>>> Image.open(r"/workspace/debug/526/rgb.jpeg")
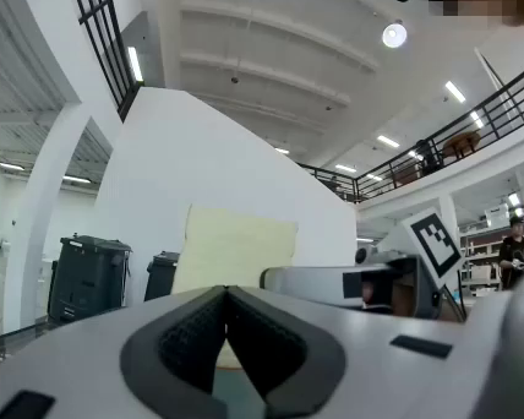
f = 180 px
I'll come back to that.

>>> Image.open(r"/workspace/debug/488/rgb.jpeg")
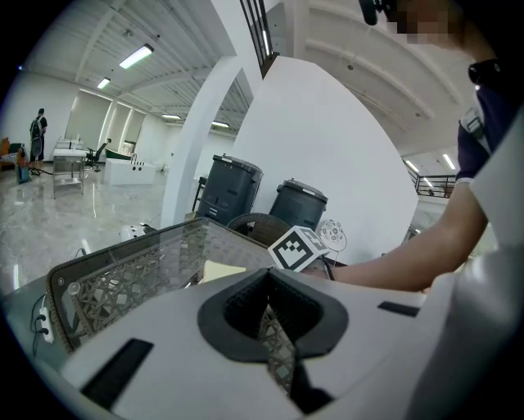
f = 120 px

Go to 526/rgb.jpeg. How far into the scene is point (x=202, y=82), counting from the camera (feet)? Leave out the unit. 16.1
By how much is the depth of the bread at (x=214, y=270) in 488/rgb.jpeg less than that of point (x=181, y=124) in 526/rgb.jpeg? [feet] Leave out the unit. 7.1
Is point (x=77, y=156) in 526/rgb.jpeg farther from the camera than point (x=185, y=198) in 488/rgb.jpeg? Yes
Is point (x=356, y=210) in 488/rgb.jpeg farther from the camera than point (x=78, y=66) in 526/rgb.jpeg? Yes
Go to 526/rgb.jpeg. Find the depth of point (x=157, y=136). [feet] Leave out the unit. 7.5
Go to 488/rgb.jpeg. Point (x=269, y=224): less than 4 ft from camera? Yes
